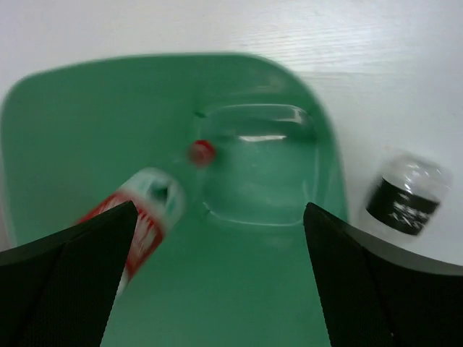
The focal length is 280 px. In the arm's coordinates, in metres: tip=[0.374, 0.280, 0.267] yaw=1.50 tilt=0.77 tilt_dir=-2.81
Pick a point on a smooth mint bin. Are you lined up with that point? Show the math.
Smooth mint bin: at (273, 163)
Going straight down, the gripper lands at: (292, 158)
Error right in the image ≈ -0.025 m
Error up in the image ≈ -0.007 m
Image right, in the arm's axes = (cos(yaw), sin(yaw)) = (cos(1.50), sin(1.50)) = (0.071, 0.997)
Image up, in the arm's axes = (-sin(yaw), cos(yaw)) = (-0.997, 0.071)
Move = error right * image right + error up * image up = -0.025 * (0.071, 0.997) + (-0.007) * (-0.997, 0.071) = (0.005, -0.025) m
New position = tip + move = (0.374, 0.280) + (0.005, -0.025) = (0.379, 0.255) m
Length of the move = sqrt(0.005^2 + (-0.025)^2) = 0.025 m
Lined up (within 0.02 m)? 0.025 >= 0.02, so no
